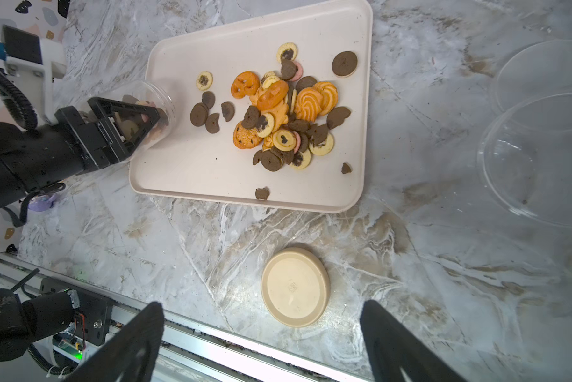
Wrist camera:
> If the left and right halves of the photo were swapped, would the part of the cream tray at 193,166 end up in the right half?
yes
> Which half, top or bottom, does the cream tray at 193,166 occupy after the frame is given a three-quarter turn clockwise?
bottom
